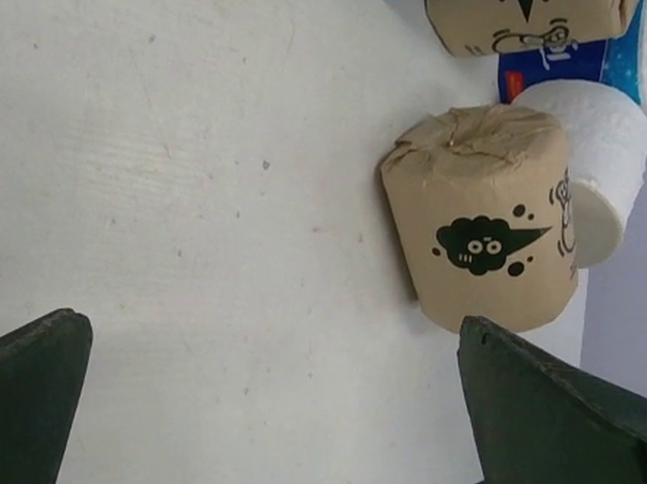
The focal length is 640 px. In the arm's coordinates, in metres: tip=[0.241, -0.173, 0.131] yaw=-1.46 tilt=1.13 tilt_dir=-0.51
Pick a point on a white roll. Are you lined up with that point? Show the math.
White roll: at (599, 114)
Spot straight below the gripper: (17, 286)
Offset right in the picture ≈ 0.385 m
Offset up in the picture ≈ 0.101 m
Picture right, in the arm's axes = (cos(yaw), sin(yaw)) = (cos(-1.46), sin(-1.46)) = (0.111, -0.994)
Picture up, in the arm's axes = (-sin(yaw), cos(yaw)) = (0.994, 0.111)
Move = offset right × picture right + offset up × picture up = 0.385 × (0.111, -0.994) + 0.101 × (0.994, 0.111) = (0.143, -0.371) m
Target = tip + move = (0.241, -0.173) + (0.143, -0.371) = (0.384, -0.544) m
Length of the move = √(0.143² + (-0.371)²) = 0.398 m
Lined up (within 0.02 m)? 0.398 ≥ 0.02, so no
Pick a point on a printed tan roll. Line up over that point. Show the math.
Printed tan roll: at (475, 168)
Spot straight below the gripper: (17, 286)
Offset right in the picture ≈ 0.220 m
Offset up in the picture ≈ 0.052 m
Picture right, in the arm's axes = (cos(yaw), sin(yaw)) = (cos(-1.46), sin(-1.46)) = (0.111, -0.994)
Picture up, in the arm's axes = (-sin(yaw), cos(yaw)) = (0.994, 0.111)
Move = offset right × picture right + offset up × picture up = 0.220 × (0.111, -0.994) + 0.052 × (0.994, 0.111) = (0.076, -0.213) m
Target = tip + move = (0.241, -0.173) + (0.076, -0.213) = (0.317, -0.386) m
Length of the move = √(0.076² + (-0.213)²) = 0.226 m
Lined up before moving (within 0.02 m)? 0.226 ≥ 0.02, so no
